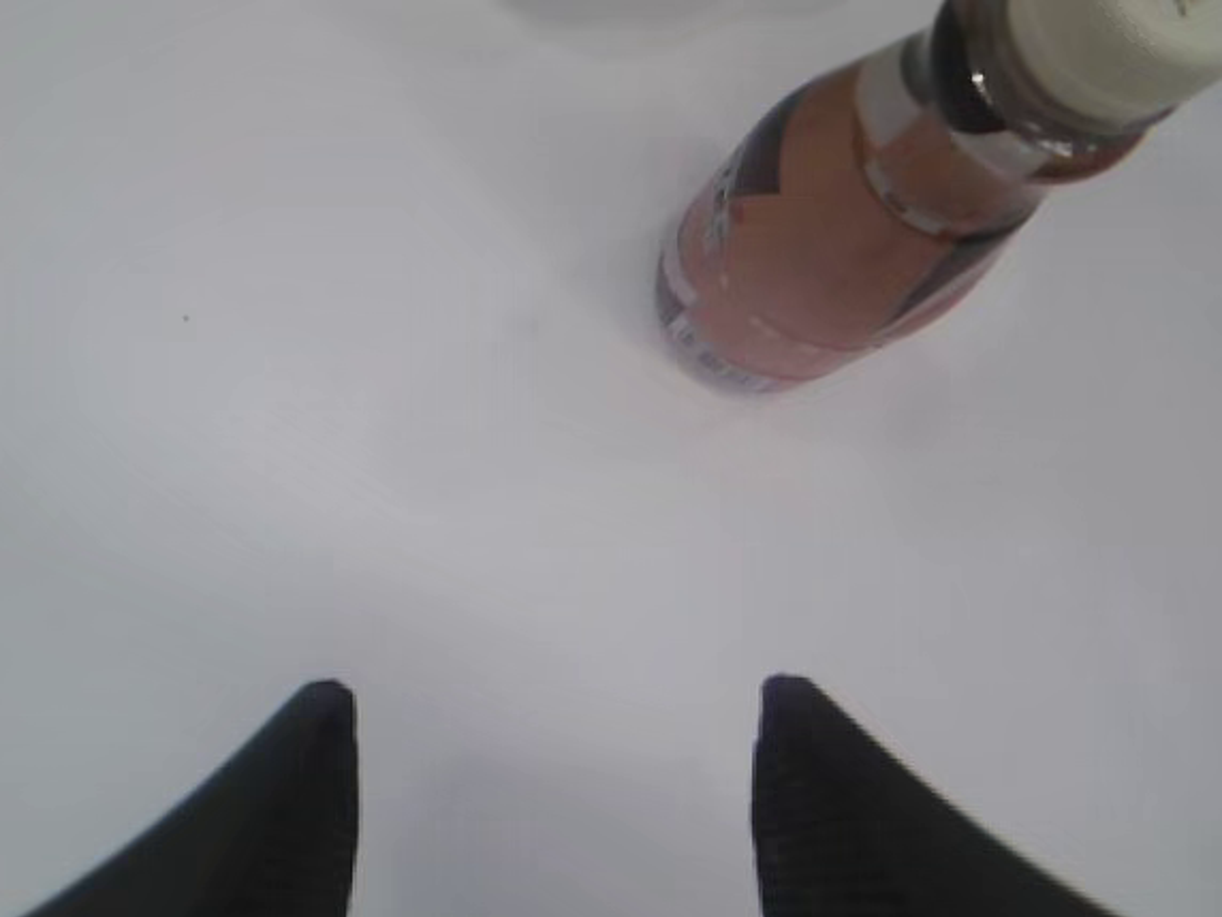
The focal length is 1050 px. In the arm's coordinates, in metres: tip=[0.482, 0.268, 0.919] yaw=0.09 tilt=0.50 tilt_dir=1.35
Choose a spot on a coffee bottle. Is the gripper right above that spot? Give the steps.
Coffee bottle: at (879, 204)
Spot straight below the gripper: (453, 666)
Gap right in the picture ~ 0.064 m
Gap up in the picture ~ 0.086 m
Picture right, in the arm's axes = (cos(yaw), sin(yaw)) = (cos(0.09), sin(0.09)) = (0.996, 0.090)
Picture up, in the arm's axes = (-sin(yaw), cos(yaw)) = (-0.090, 0.996)
Move = gap right * picture right + gap up * picture up = 0.064 * (0.996, 0.090) + 0.086 * (-0.090, 0.996) = (0.056, 0.091) m
New position = tip + move = (0.482, 0.268) + (0.056, 0.091) = (0.538, 0.359) m
Length of the move = sqrt(0.056**2 + 0.091**2) = 0.107 m
Lined up (within 0.02 m)? 0.107 >= 0.02, so no
